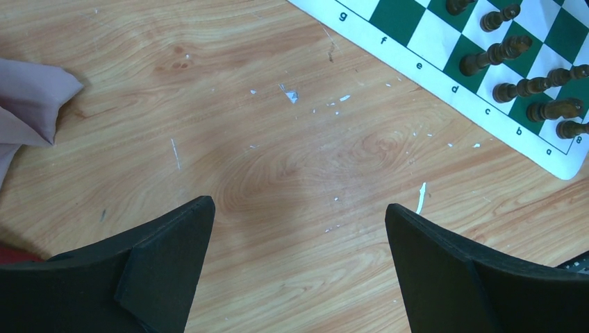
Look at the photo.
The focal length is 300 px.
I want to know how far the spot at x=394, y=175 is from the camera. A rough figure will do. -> 10 in
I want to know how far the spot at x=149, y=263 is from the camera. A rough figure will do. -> 3 in
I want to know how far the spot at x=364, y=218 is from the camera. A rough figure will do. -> 10 in
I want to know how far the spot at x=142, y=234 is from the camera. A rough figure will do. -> 4 in
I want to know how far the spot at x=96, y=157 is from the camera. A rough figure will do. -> 8 in
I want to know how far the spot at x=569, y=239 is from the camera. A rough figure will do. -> 11 in
